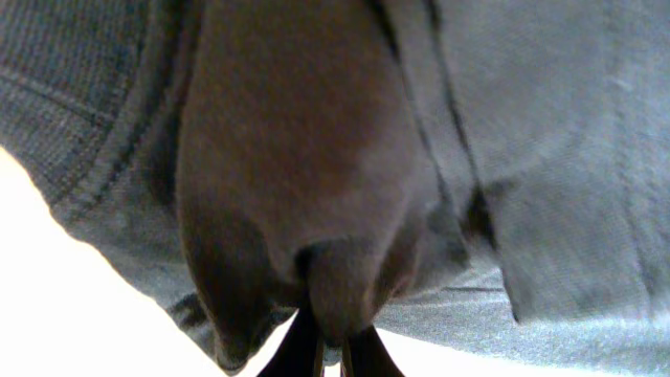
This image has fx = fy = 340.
the spot at (331, 328) z distance from camera ... 7.8 centimetres
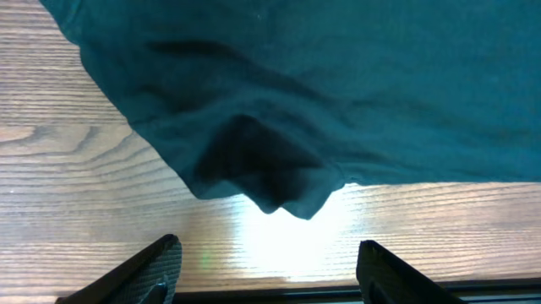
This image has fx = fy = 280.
the spot at (428, 197) z distance from camera ... 25.1 centimetres
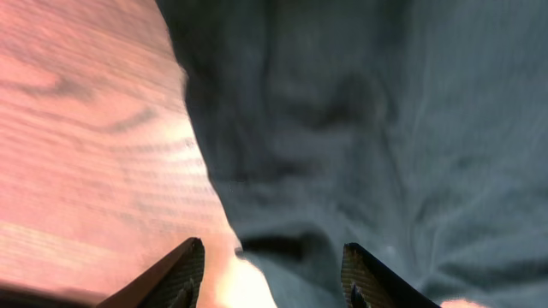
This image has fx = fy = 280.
the spot at (307, 89) z distance from camera ... 12.5 centimetres
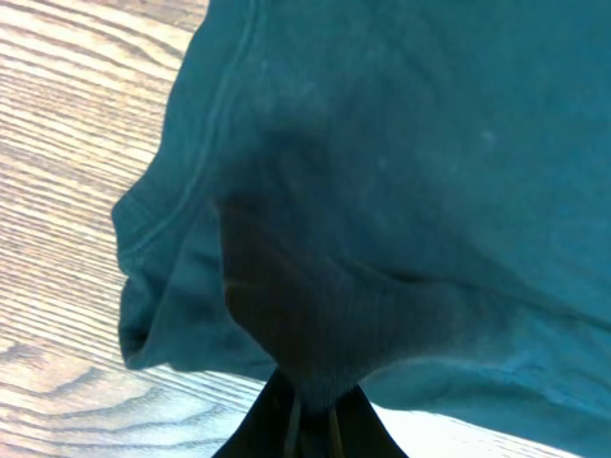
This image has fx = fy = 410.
the spot at (200, 439) z distance from camera ... 20.0 centimetres
